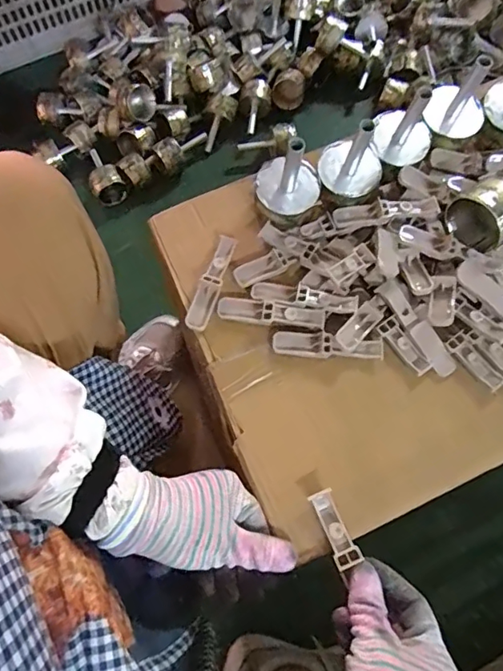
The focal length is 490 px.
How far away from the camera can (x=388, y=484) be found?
0.431 m

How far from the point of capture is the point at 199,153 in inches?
37.41

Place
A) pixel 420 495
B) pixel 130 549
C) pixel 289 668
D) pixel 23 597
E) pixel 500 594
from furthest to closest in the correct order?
pixel 500 594
pixel 289 668
pixel 420 495
pixel 130 549
pixel 23 597

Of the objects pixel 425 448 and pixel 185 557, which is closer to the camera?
pixel 185 557

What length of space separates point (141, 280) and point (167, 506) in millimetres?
539

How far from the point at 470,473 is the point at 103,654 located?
31.4 cm

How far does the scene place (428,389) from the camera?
1.498 feet

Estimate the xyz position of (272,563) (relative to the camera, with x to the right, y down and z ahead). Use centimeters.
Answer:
(1.6, 17.7, 39.3)

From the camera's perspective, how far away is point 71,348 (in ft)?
1.440

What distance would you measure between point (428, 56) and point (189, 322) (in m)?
0.808

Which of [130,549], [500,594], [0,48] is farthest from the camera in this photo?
[0,48]

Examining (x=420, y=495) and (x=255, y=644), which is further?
(x=255, y=644)

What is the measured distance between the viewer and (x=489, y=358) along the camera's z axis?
46.2 cm

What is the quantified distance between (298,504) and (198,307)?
7.70 inches

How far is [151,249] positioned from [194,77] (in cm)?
35.1

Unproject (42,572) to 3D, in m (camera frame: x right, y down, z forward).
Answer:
(-0.139, 0.157, 0.327)

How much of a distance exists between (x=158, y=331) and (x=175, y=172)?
33.1 cm

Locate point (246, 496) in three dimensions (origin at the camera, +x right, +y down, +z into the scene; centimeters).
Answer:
(-0.5, 13.0, 40.8)

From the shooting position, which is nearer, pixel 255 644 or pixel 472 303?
pixel 472 303

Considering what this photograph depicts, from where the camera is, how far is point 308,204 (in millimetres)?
474

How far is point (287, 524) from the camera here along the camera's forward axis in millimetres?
413

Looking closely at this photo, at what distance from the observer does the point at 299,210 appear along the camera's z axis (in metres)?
0.471

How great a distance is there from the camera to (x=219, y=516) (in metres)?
0.386
